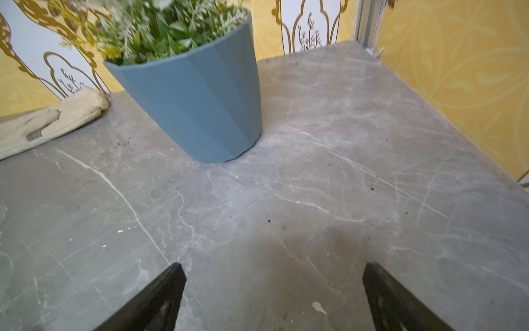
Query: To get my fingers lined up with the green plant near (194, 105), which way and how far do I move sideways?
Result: That's 6.8 centimeters left.
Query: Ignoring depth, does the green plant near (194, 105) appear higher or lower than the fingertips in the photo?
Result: In the photo, the green plant near (194, 105) appears higher than the fingertips.
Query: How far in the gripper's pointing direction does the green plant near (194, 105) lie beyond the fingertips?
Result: 10.6 centimeters more.
